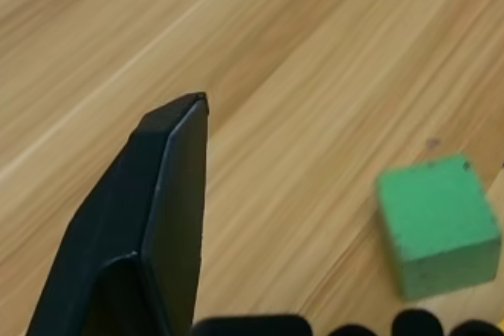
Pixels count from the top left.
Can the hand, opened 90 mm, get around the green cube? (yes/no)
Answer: yes
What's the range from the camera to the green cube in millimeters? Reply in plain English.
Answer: From the lens, the green cube is about 231 mm away.
